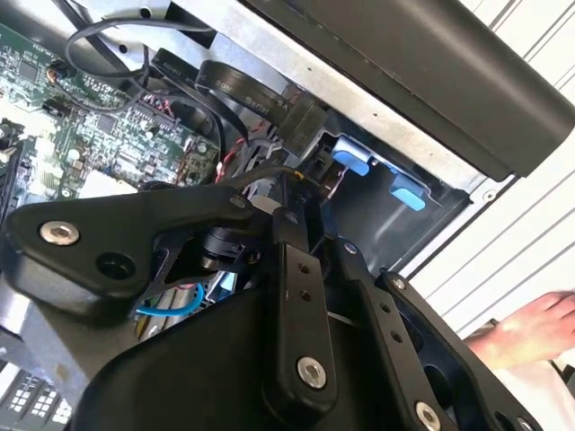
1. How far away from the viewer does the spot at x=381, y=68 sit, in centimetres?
It's about 11.6 cm away.
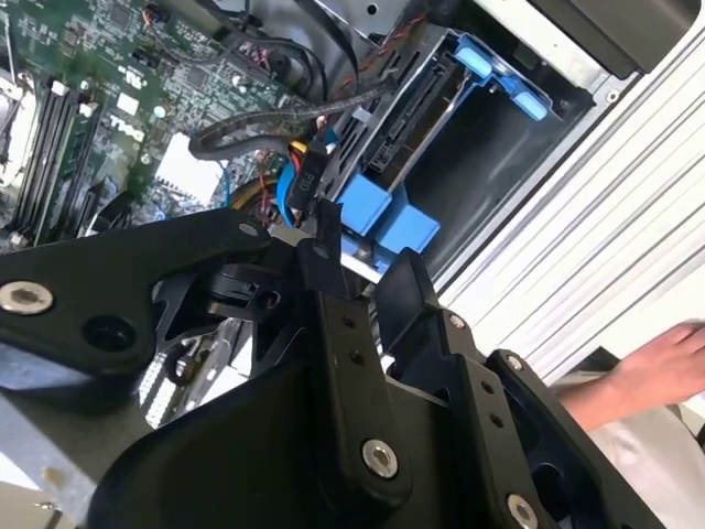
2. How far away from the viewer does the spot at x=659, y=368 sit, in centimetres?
It's about 59.8 cm away.
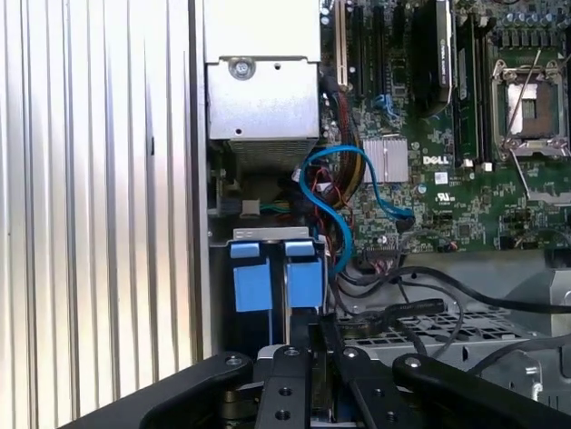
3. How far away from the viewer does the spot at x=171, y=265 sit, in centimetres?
It's about 35.7 cm away.
